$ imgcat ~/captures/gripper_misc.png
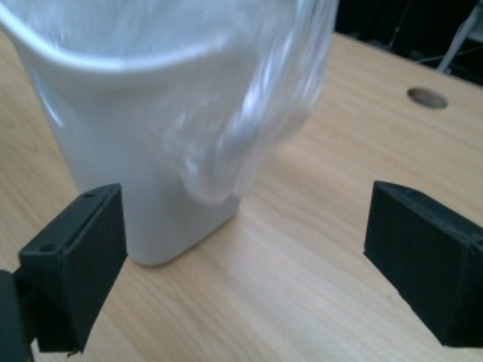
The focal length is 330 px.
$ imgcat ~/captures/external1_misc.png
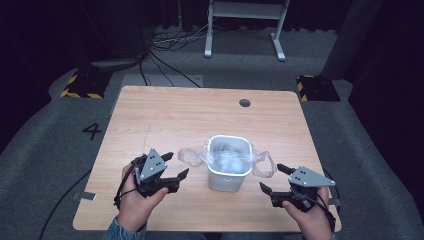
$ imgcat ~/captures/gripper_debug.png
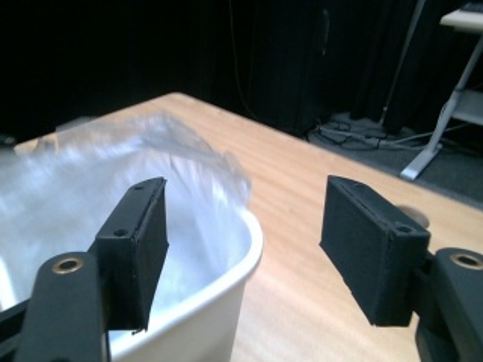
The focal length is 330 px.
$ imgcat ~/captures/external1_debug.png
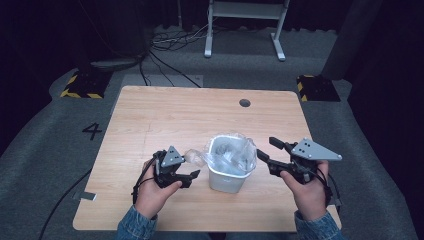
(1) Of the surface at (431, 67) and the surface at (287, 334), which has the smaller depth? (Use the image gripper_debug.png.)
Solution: surface at (287, 334)
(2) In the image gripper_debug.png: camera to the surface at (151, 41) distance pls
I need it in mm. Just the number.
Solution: 1138
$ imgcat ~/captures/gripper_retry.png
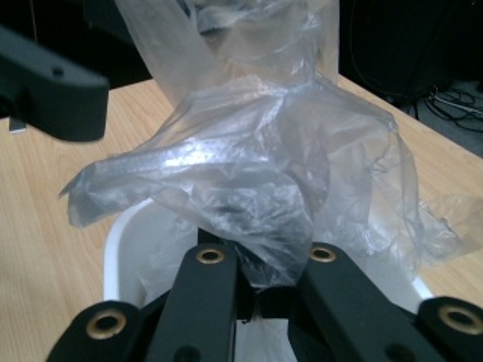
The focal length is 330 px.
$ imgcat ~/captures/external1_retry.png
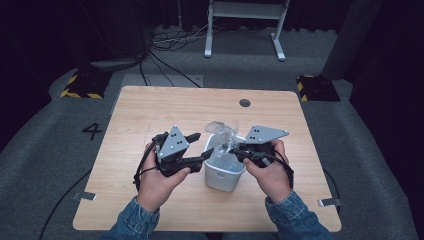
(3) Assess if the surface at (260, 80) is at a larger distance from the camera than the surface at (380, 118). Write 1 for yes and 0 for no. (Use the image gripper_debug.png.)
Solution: 0
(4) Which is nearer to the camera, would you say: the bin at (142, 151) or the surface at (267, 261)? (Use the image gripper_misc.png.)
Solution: bin at (142, 151)
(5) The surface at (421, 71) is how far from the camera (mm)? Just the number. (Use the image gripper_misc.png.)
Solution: 481
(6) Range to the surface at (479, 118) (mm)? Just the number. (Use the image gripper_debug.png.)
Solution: 1746
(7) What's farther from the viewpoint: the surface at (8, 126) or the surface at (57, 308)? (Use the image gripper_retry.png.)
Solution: surface at (8, 126)
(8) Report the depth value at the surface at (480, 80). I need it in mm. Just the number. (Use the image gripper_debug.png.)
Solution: 1773
